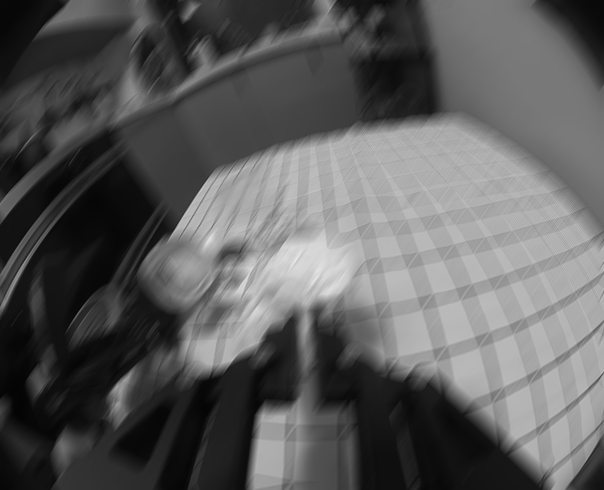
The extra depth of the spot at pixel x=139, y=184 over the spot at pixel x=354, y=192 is 347 millimeters.
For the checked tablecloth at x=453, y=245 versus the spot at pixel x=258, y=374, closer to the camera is the spot at pixel x=258, y=374.
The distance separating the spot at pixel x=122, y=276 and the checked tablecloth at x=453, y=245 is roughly 771 millimeters.
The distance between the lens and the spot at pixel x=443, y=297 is 169 millimeters.
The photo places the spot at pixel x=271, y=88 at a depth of 857 millimeters.
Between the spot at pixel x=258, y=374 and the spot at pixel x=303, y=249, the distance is 86 millimeters.
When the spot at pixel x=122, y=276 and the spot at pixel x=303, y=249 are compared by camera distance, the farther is the spot at pixel x=122, y=276.
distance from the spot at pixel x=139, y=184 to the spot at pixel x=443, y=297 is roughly 897 millimeters
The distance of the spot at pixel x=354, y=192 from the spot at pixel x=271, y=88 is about 923 millimeters.
